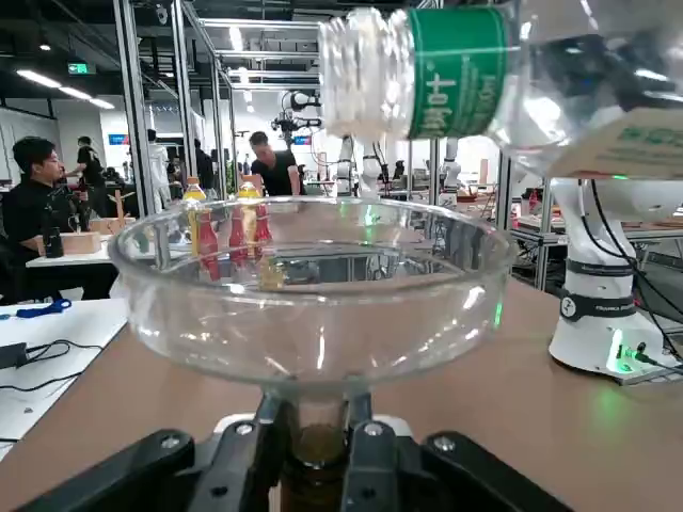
Query: how about the drink seen at x=529, y=74, up or down from the tool axis in the gripper cam?
Result: up
Query: How far to the side of the end effector does the drink seen at x=529, y=74 lie?
Result: 3.6 inches right
